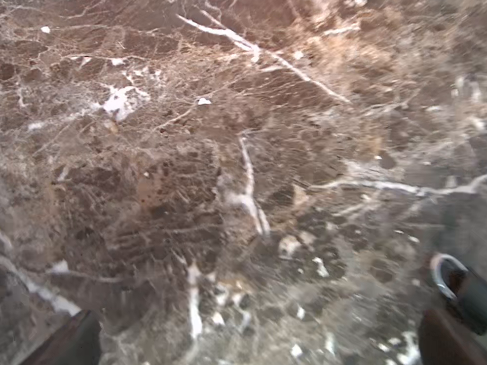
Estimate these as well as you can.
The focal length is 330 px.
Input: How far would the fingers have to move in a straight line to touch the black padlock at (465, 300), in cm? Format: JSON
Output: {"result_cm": 20.7}
